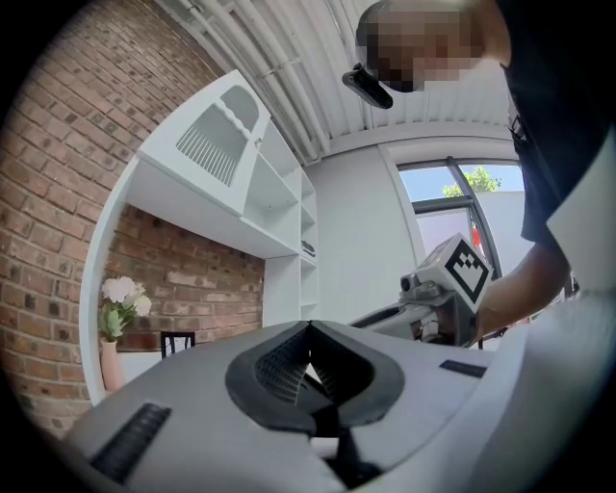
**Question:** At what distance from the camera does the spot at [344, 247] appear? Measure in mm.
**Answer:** The spot at [344, 247] sits about 1346 mm away.

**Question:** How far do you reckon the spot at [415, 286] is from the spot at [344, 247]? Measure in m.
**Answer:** roughly 1.207 m

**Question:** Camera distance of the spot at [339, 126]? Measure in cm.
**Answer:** 158.3 cm or so.

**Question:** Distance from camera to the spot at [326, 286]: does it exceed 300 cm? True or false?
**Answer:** false

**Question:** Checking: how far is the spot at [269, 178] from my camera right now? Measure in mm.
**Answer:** 679 mm from the camera.

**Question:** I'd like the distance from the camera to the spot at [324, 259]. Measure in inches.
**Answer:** The camera is 54.3 in from the spot at [324, 259].

